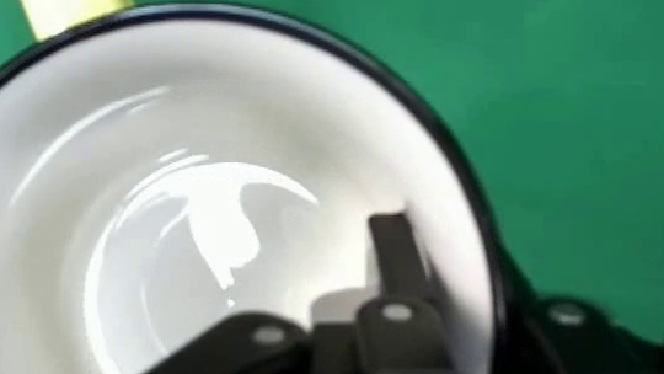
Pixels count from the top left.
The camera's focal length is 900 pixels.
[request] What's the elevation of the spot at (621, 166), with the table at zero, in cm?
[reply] 0.0
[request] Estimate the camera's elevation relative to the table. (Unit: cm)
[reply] 25.7
